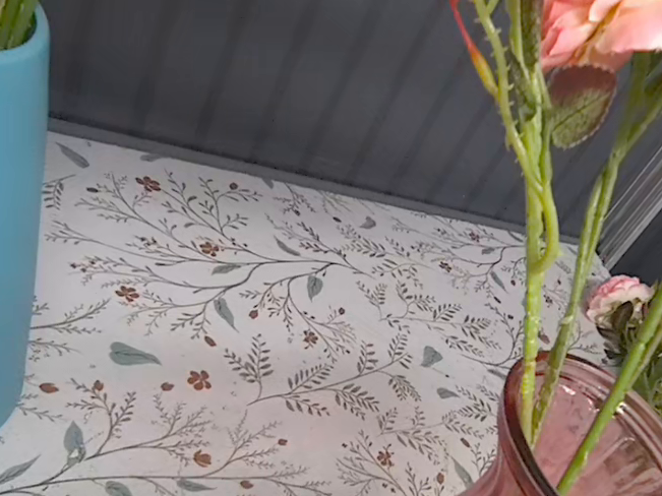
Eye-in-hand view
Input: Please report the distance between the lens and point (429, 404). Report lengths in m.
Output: 0.555 meters.
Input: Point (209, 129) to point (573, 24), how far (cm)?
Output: 52.8 centimeters.
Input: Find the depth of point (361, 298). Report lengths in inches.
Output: 24.4 inches.
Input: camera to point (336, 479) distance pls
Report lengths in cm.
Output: 46.1 centimeters.
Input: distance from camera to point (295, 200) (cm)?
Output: 68.7 centimeters.
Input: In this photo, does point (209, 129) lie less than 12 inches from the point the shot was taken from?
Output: No.
